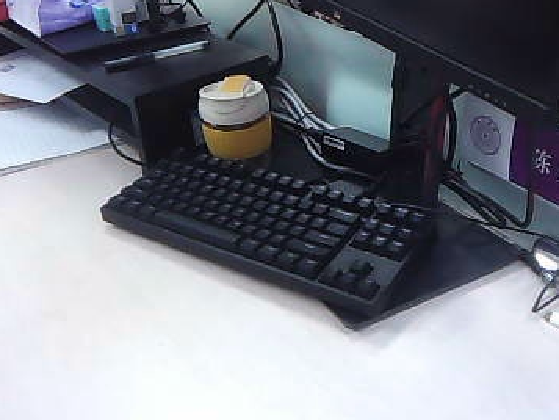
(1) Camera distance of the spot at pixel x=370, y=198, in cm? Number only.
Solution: 75.3
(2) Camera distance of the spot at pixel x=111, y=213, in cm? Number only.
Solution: 80.7
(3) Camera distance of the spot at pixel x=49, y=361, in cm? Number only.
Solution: 66.6
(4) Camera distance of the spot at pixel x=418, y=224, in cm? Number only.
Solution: 70.4
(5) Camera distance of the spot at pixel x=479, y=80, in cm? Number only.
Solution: 46.5
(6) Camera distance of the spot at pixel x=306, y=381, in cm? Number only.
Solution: 61.6
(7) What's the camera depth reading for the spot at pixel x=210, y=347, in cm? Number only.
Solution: 66.2
